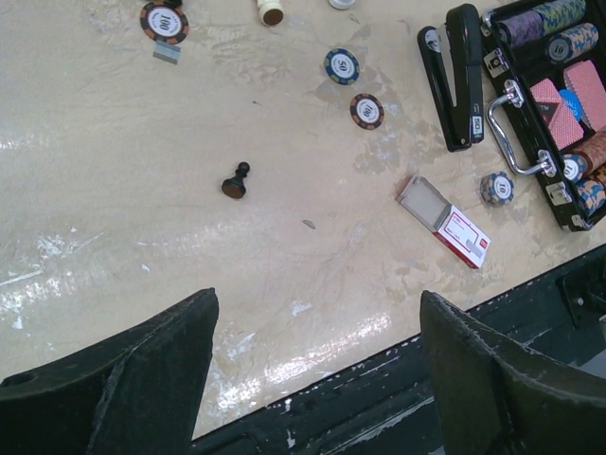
> I'm wondering how far the stapler at <455, 77> is from point <290, 61>. A rough figure will do.
0.18m
> Quick one: depth of the stapler at <455, 77>? A rough figure will do.
0.44m
> Give the depth of point <590, 292> relative to the camera. A rough figure will do.
0.48m
> depth from camera for point <290, 61>
A rough figure will do.
0.41m
> How far does point <268, 434> lie from the point of view of this shot? A rough figure will do.
0.35m
> which one is more distant point <84, 97> or point <527, 370>
point <84, 97>
